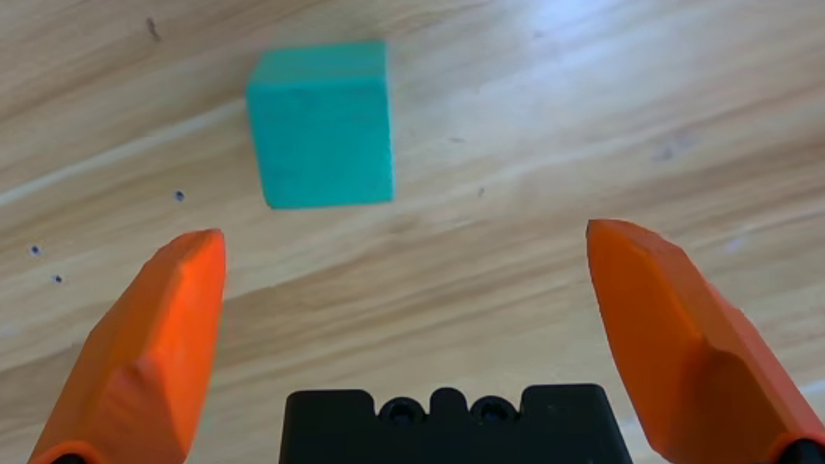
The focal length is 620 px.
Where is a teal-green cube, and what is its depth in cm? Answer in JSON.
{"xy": [319, 119], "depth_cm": 17.5}
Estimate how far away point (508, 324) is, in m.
0.266
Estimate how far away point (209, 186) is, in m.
0.234
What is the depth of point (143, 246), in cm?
24.9
